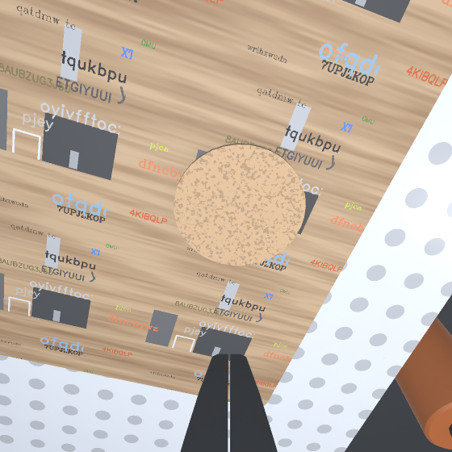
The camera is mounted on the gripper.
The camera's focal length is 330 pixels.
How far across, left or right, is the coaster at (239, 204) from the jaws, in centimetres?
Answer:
Right: 0.8 cm
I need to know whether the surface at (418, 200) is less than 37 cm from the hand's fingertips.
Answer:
Yep
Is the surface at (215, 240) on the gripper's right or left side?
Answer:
Left
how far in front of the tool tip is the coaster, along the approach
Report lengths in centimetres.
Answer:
15.0 cm
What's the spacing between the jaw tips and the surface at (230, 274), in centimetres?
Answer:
16.8 cm
